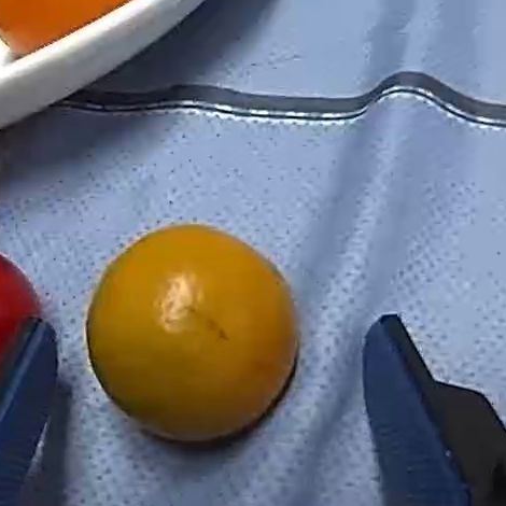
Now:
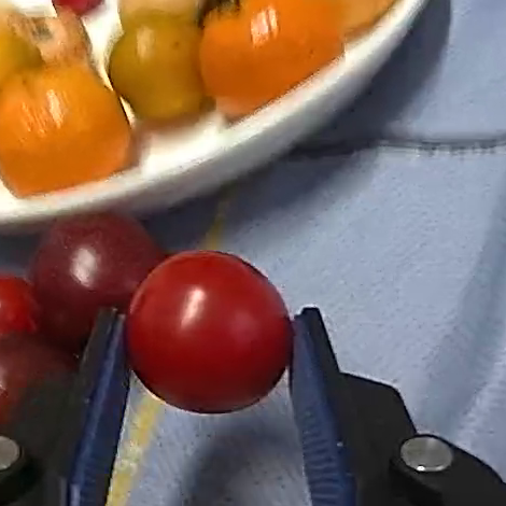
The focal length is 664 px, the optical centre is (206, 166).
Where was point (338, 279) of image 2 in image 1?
[114, 257]
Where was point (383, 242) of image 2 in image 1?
[171, 218]
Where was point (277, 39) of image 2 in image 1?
out of view
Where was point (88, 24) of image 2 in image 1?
out of view
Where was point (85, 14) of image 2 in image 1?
out of view
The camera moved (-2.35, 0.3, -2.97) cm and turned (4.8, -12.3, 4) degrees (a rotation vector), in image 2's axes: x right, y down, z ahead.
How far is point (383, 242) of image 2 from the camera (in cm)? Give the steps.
Match in image 1: (171, 218)
Lens distortion: too large to triangulate
Estimated depth: about 18.1 cm
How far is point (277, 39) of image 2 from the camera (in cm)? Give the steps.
Match in image 1: out of view, so can't triangulate
Estimated depth: about 19.2 cm
